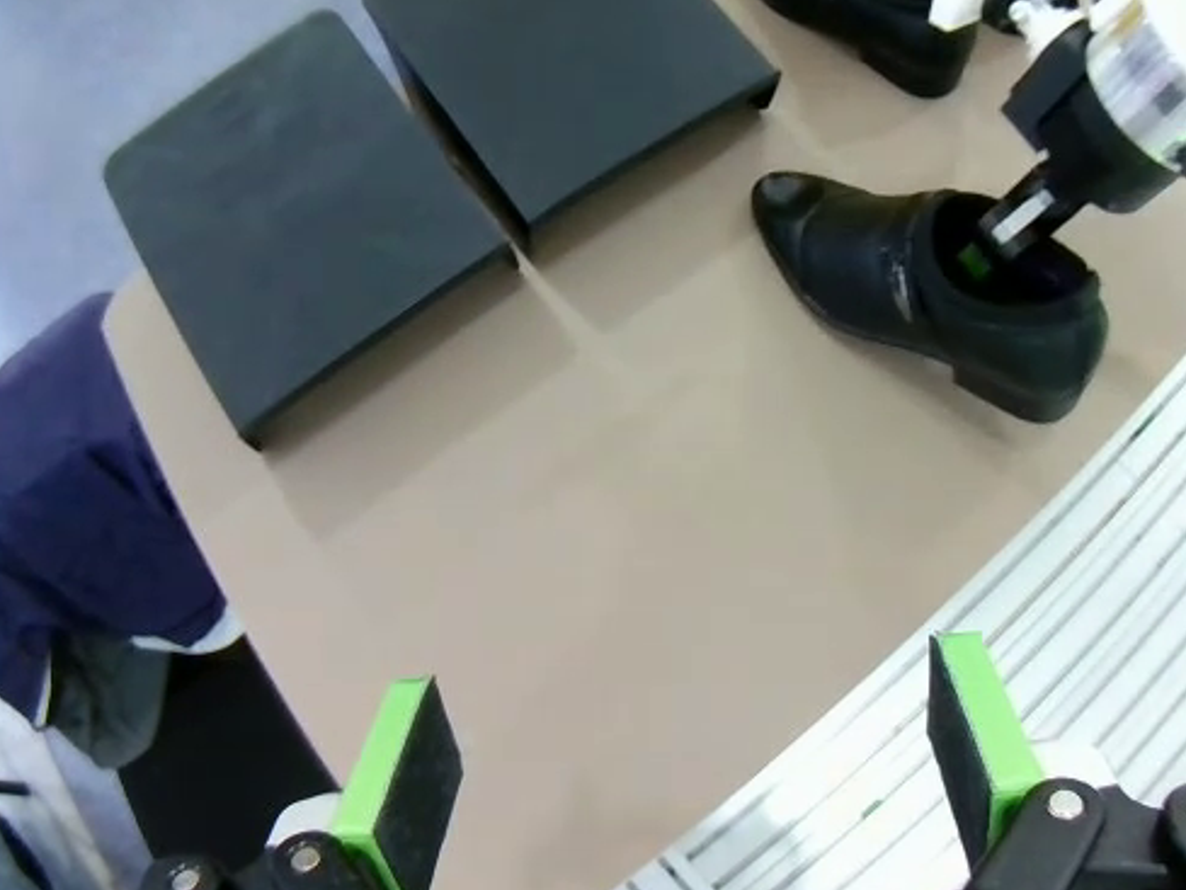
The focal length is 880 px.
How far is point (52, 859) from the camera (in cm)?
130.0
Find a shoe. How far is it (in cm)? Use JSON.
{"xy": [915, 277], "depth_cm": 49.7}
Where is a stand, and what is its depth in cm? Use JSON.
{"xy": [457, 132], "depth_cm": 56.7}
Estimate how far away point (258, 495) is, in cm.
56.0
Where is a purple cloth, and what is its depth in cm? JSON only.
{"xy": [30, 498], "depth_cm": 80.9}
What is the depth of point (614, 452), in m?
0.563
